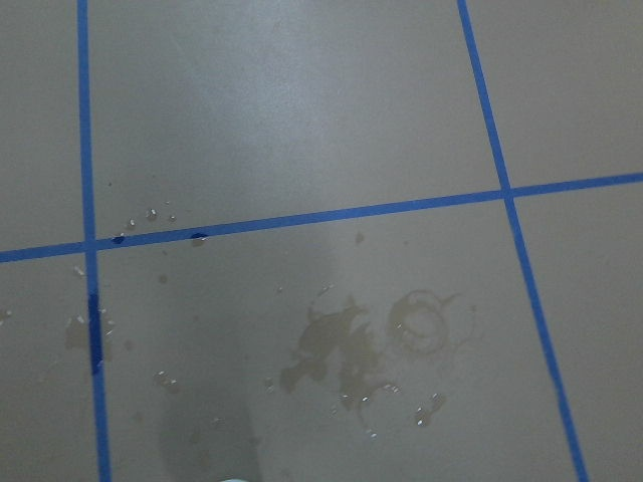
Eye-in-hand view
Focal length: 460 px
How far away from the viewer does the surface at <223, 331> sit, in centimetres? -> Depth: 41.0 cm.
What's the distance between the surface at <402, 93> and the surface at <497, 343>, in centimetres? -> Straight line: 26.2 cm.
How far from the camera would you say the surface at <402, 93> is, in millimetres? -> Roughly 473 mm from the viewpoint.
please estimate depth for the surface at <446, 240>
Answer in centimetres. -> Roughly 44.3 cm.
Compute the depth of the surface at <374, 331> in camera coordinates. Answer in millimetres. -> Somewhere near 420 mm.
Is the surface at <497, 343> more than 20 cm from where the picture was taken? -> yes
